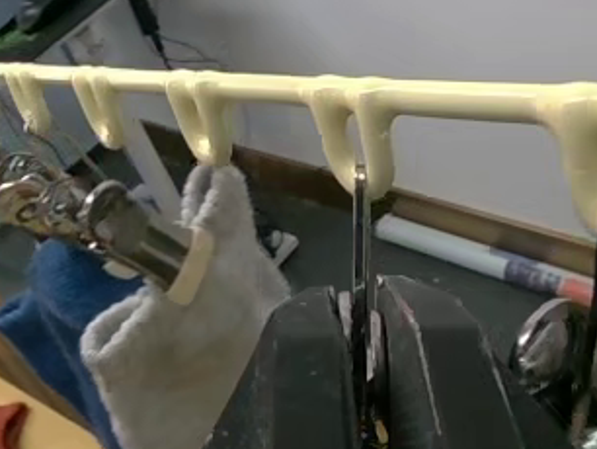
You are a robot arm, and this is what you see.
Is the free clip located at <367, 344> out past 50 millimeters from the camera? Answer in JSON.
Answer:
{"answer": true}
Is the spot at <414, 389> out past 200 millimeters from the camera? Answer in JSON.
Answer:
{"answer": false}
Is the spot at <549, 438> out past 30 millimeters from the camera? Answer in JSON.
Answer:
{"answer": true}
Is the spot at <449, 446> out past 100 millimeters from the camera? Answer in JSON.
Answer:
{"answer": false}
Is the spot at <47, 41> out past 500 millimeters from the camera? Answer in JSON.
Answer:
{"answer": true}
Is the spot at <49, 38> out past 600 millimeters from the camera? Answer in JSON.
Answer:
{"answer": true}
